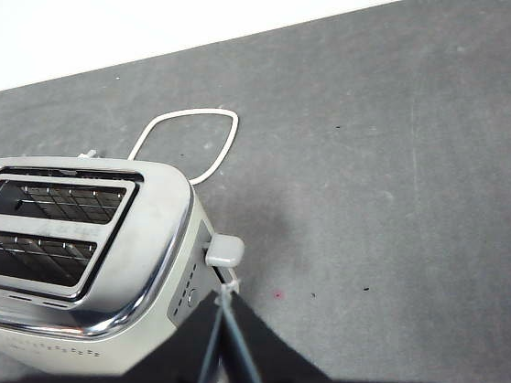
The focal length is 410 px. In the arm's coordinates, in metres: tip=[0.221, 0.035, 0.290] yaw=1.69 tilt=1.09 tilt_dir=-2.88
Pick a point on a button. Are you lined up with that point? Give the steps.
Button: at (224, 250)
Where the gripper would land if lowered straight down: below the image
Gap right in the image ≈ -0.040 m
Gap up in the image ≈ 0.124 m
Image right, in the arm's axes = (cos(yaw), sin(yaw)) = (cos(1.69), sin(1.69)) = (-0.119, 0.993)
Image up, in the arm's axes = (-sin(yaw), cos(yaw)) = (-0.993, -0.119)
Move = gap right × image right + gap up × image up = -0.040 × (-0.119, 0.993) + 0.124 × (-0.993, -0.119) = (-0.118, -0.054) m
New position = tip + move = (0.221, 0.035) + (-0.118, -0.054) = (0.103, -0.019) m
Distance to move = √((-0.118)² + (-0.054)²) = 0.130 m
Lined up (within 0.02 m)? 0.130 ≥ 0.02, so no
